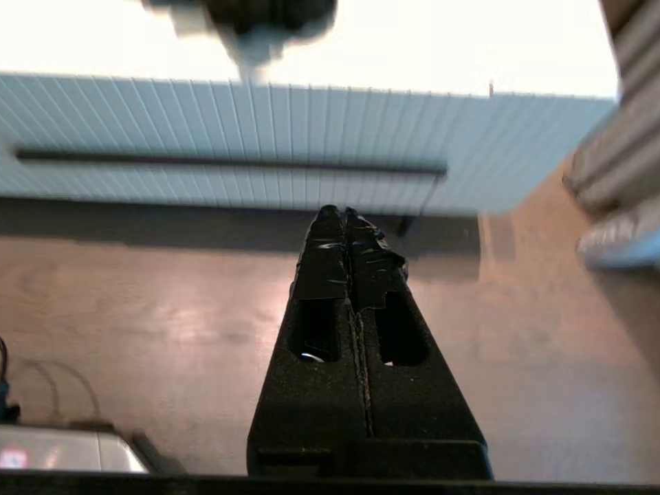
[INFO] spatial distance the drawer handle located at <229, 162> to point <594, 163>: 66.9 centimeters.
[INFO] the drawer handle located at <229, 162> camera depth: 60.2 centimeters.
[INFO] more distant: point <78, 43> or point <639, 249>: Point <639, 249>.
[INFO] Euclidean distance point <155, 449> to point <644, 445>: 79.8 centimeters.
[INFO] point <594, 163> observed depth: 84.3 centimeters.
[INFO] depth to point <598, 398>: 77.0 centimeters.
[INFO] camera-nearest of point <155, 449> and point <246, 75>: Point <246, 75>.
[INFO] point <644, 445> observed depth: 74.6 centimeters.
